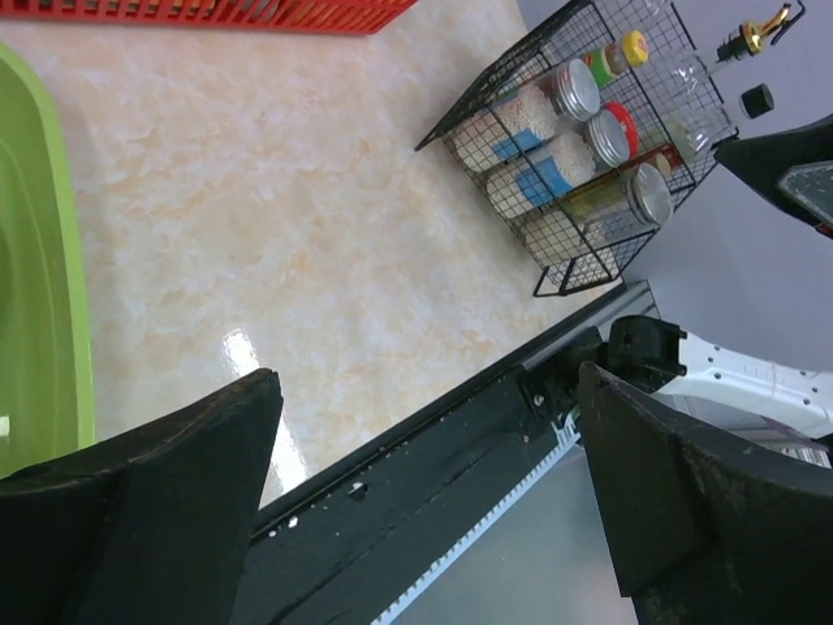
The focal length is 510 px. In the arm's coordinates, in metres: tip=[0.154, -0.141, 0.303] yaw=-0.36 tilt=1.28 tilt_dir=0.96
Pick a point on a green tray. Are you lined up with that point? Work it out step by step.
Green tray: pixel (47, 419)
Going straight down, the gripper lands at: (176, 437)
Offset right in the image ~ -0.081 m
Offset up in the image ~ 0.004 m
Image right, in the arm's axes = (cos(yaw), sin(yaw)) = (cos(-0.36), sin(-0.36)) = (0.936, -0.352)
Image up, in the arm's axes = (-sin(yaw), cos(yaw)) = (0.352, 0.936)
Move = offset right * image right + offset up * image up = -0.081 * (0.936, -0.352) + 0.004 * (0.352, 0.936) = (-0.074, 0.032) m
Goal = tip + move = (0.154, -0.141) + (-0.074, 0.032) = (0.080, -0.109) m
Length of the move = sqrt((-0.074)**2 + 0.032**2) = 0.081 m
Lined up (within 0.02 m)? 0.081 >= 0.02, so no
